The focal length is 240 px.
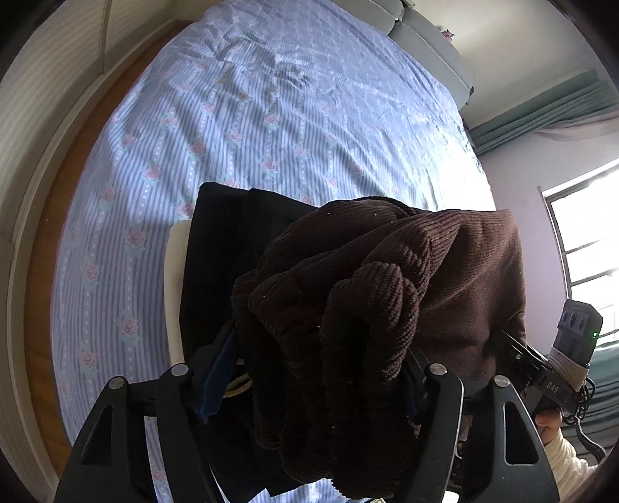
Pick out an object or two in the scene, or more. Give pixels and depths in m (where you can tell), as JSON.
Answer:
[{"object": "window", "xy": [580, 240]}, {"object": "wooden floor strip", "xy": [42, 240]}, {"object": "brown corduroy pants", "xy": [371, 309], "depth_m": 0.067}]

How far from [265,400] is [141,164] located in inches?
10.78

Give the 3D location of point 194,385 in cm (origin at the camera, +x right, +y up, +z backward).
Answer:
(-3.8, -4.2, -6.6)

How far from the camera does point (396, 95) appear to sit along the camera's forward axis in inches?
23.87

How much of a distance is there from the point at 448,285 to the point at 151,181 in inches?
11.33

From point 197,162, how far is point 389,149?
377mm

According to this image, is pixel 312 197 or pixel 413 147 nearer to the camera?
pixel 312 197

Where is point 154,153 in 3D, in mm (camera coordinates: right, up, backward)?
(-183, 131, -221)

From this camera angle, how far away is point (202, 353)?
8.2 cm

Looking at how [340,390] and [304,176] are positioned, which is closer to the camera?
[340,390]

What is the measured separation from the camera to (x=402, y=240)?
7.7cm

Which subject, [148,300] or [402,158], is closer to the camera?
[148,300]

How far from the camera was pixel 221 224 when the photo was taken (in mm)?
171

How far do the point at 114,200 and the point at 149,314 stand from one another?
0.426ft

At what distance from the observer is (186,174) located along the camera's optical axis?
0.238 meters

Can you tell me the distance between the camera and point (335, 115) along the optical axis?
36.9cm

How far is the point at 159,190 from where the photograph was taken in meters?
0.217

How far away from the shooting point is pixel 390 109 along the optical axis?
52.4 cm
